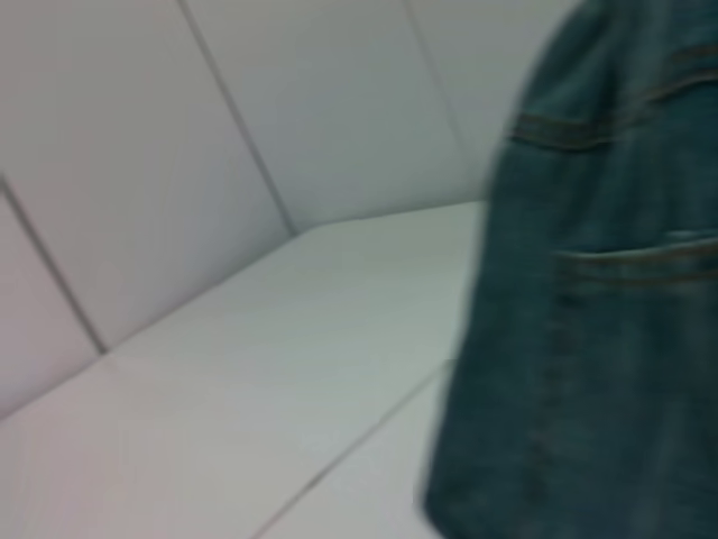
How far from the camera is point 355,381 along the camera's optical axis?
0.518m

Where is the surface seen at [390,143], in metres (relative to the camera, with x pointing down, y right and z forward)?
(-0.177, 0.054, 0.926)

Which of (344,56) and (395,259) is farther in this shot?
(344,56)

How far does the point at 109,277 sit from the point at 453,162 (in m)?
0.481

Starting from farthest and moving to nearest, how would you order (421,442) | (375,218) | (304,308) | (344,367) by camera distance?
(375,218) > (304,308) > (344,367) > (421,442)

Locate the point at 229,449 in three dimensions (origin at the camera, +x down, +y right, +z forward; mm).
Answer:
(129, -89, 500)

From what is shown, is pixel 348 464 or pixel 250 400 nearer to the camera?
pixel 348 464

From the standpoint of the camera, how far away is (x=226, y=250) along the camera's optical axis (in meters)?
1.046

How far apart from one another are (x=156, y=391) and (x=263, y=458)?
0.268 metres

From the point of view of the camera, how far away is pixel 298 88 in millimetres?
982

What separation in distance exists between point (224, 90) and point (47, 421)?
0.552m

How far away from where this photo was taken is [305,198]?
1.099 m

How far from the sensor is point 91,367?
0.897 m

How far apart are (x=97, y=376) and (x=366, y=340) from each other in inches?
16.76

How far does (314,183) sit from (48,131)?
38.1 cm

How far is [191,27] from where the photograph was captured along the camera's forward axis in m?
1.020

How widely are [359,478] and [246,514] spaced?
0.241ft

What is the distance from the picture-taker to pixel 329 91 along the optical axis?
3.119 ft

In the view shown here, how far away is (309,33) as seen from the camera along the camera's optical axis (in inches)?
36.13

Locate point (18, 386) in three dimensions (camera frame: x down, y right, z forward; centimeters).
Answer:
(13.9, -40.7, 84.5)

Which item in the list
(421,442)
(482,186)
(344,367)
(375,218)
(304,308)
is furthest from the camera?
(375,218)

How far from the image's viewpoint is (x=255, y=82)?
3.366ft
